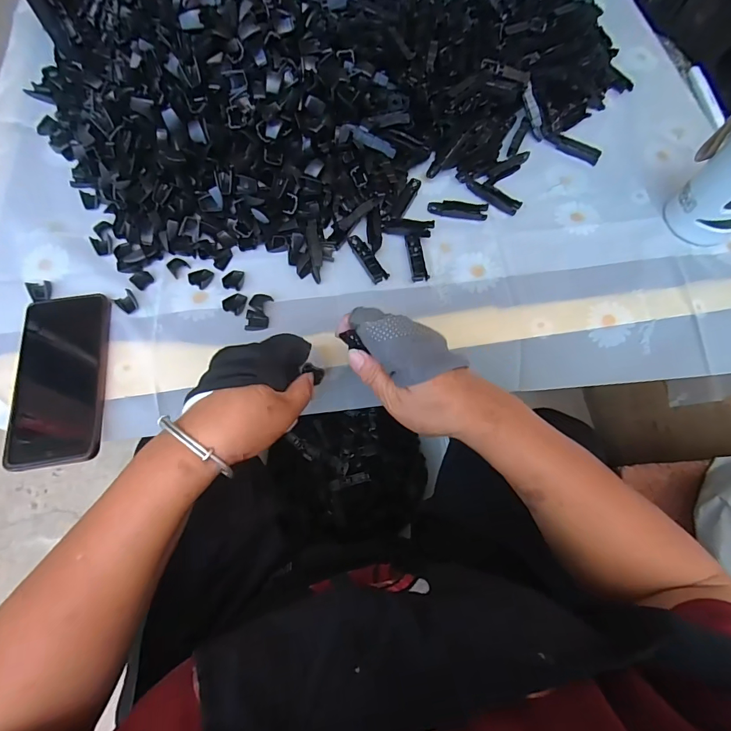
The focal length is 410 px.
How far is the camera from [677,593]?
275mm

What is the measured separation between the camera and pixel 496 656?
21.2 cm

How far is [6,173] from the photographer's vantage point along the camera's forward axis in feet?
1.545

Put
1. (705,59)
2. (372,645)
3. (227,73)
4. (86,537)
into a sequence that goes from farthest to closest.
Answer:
(705,59), (227,73), (86,537), (372,645)

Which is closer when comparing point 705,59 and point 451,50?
point 451,50

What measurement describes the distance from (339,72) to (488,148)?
189mm

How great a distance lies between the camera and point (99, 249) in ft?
1.437

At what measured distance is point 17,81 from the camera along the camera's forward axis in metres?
0.527

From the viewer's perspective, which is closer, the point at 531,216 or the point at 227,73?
the point at 227,73

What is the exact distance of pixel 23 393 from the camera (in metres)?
0.379

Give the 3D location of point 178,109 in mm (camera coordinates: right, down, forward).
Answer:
(-189, -259, 413)

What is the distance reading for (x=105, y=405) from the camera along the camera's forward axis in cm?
38.4

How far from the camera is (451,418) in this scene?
30.1 centimetres

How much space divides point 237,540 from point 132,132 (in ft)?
1.453

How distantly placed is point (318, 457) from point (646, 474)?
0.446 meters

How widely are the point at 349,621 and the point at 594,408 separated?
819 millimetres

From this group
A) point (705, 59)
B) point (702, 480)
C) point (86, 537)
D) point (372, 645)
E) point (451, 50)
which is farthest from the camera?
point (705, 59)

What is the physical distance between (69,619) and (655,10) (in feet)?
3.597

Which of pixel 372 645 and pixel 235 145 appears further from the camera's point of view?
pixel 235 145

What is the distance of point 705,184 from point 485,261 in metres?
0.225

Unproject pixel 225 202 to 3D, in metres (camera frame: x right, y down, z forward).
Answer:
(-0.151, -0.176, 0.441)

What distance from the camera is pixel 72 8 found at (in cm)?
48.1

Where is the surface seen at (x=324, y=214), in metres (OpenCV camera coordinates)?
(-0.045, -0.165, 0.447)
